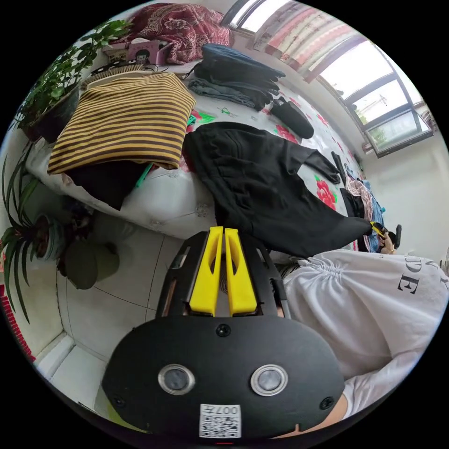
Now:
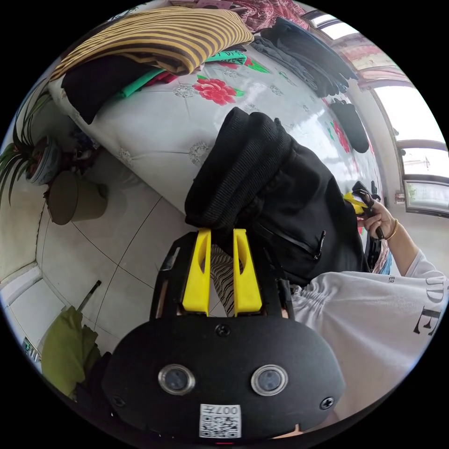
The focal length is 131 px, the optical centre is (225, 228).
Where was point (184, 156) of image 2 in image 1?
[193, 215]
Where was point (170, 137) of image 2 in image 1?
[181, 206]
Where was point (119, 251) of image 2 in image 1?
[143, 294]
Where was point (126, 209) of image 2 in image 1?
[136, 257]
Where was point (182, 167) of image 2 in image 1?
[194, 220]
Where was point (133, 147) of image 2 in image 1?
[160, 217]
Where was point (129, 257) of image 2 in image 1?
[154, 296]
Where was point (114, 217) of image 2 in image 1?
[128, 267]
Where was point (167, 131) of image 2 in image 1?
[178, 203]
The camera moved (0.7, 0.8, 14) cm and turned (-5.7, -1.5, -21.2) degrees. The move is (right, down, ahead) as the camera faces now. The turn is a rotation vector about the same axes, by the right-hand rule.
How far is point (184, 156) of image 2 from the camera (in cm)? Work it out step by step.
Same point in image 1: (193, 215)
Lens distortion: too large to triangulate
Depth ~ 14.5 cm
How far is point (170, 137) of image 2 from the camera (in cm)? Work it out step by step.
Same point in image 1: (181, 206)
Lens distortion: too large to triangulate
Depth ~ 13.5 cm
